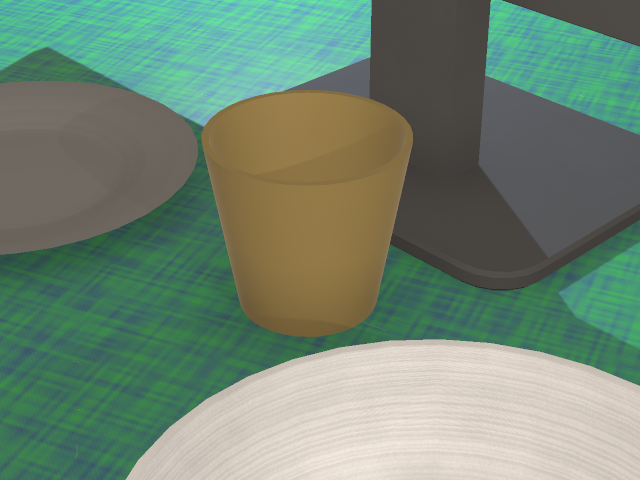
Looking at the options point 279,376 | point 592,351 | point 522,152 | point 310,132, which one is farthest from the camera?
point 522,152

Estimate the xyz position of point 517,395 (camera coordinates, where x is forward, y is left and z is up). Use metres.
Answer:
(0.413, -0.065, -0.051)

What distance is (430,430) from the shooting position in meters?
0.42

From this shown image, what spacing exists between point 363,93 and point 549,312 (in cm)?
21.9

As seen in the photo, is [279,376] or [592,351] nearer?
[279,376]

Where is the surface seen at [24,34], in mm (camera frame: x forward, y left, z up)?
(823, 193, 134)

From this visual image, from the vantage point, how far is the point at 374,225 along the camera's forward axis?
0.51m

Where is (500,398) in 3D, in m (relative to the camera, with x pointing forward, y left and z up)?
(0.415, -0.059, -0.052)

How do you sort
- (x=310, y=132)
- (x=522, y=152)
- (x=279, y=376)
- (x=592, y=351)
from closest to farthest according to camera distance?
(x=279, y=376)
(x=592, y=351)
(x=310, y=132)
(x=522, y=152)

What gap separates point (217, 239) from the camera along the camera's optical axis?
0.60 metres

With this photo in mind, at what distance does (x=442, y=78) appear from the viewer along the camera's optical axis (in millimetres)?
610

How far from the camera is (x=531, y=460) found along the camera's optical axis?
0.41m

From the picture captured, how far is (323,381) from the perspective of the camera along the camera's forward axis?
1.342 feet

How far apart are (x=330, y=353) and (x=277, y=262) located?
110 millimetres

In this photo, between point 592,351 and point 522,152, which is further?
point 522,152

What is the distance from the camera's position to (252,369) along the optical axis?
1.699 ft

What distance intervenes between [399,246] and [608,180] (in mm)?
120

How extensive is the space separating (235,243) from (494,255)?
126 millimetres

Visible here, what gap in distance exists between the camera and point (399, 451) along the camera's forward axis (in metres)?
0.42

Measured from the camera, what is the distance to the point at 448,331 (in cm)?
54.1

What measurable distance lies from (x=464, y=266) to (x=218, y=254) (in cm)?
11.6

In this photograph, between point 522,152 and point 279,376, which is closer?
point 279,376

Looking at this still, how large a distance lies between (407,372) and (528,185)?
0.783ft
